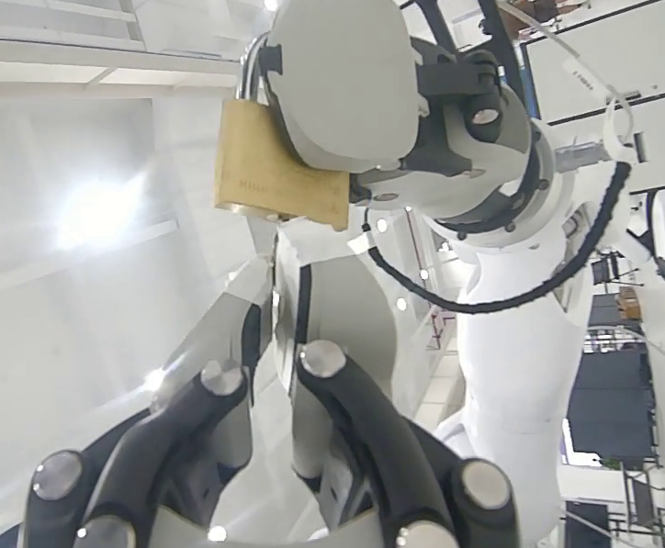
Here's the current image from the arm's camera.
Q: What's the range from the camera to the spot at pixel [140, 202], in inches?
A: roughly 140.3 inches
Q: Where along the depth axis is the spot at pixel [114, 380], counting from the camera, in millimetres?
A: roughly 3258 millimetres
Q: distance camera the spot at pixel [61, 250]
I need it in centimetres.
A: roughly 298.9 centimetres
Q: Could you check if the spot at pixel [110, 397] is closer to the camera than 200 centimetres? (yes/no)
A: no
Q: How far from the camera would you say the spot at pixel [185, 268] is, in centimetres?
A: roughly 390.3 centimetres
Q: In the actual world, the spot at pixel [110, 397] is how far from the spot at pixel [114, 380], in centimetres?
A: roughly 12.8 centimetres
